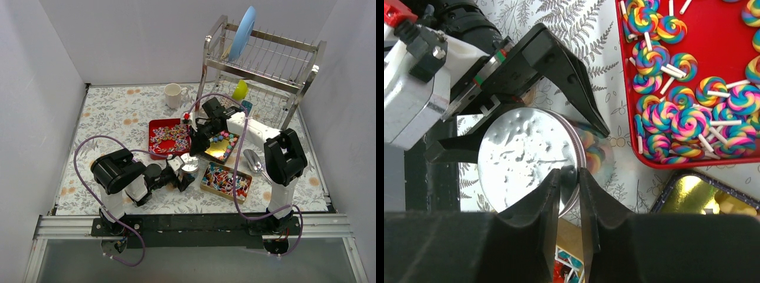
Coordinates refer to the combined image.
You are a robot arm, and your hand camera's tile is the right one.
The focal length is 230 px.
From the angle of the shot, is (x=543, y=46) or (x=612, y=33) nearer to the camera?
(x=543, y=46)

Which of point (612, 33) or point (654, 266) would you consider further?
point (612, 33)

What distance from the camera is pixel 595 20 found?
24.6cm

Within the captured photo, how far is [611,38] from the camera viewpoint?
0.24m

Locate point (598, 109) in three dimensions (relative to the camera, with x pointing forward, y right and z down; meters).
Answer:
(0.244, 0.027, -0.037)

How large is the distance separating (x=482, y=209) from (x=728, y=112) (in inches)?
11.74

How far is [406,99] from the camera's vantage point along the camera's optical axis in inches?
4.10

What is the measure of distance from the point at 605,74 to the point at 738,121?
5.00 inches

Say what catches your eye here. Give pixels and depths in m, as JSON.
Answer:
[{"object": "candies", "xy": [689, 121], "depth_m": 0.185}, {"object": "gold floor", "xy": [689, 187], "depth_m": 0.197}]

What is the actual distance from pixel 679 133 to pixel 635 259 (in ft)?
0.59

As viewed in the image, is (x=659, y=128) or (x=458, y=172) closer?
(x=659, y=128)

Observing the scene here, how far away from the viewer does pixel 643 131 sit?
0.21m

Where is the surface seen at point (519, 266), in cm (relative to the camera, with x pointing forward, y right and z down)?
(5.0, -1.1, 2.7)

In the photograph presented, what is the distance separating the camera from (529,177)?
16.1cm

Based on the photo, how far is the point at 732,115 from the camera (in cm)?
18.8

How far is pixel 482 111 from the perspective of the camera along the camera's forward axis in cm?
21.5

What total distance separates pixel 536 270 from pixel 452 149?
14.5 centimetres

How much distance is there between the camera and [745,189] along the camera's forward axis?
0.19 metres
